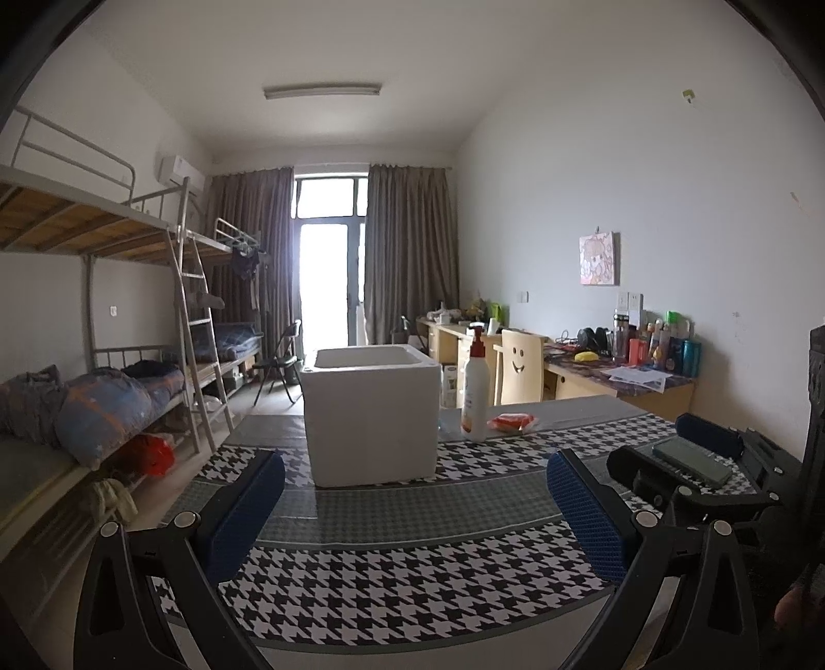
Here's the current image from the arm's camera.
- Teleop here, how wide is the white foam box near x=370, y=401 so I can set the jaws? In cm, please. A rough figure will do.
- roughly 17 cm
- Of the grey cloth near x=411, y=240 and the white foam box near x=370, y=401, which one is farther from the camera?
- the grey cloth
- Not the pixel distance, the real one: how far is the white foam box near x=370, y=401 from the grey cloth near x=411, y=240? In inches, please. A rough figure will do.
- roughly 150 in
